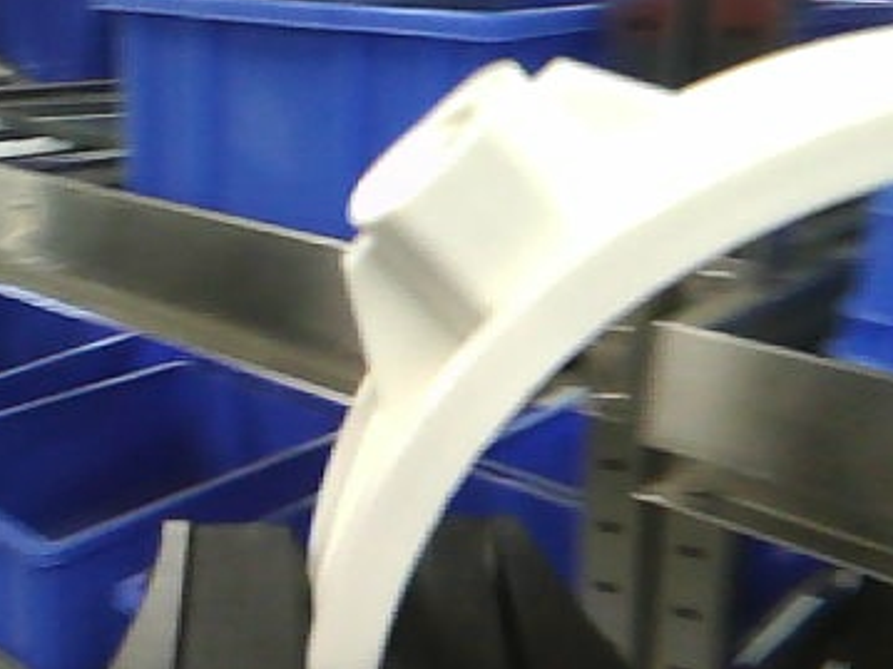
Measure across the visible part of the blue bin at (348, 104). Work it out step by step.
Physical size ≈ 14.9 cm
Edges: (344, 235), (352, 6)
Size in the image = sqrt((352 - 344)^2 + (235 - 6)^2) = 229 px
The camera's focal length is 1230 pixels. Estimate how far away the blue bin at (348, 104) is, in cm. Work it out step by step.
Distance = focal length * physical size / size in the image = 1230 * 14.9 / 229 = 80.0 cm
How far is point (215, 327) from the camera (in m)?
0.89
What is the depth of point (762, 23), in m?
0.76
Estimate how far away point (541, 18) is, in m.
0.74
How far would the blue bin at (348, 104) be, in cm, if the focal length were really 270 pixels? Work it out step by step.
Distance = focal length * physical size / size in the image = 270 * 14.9 / 229 = 17.6 cm
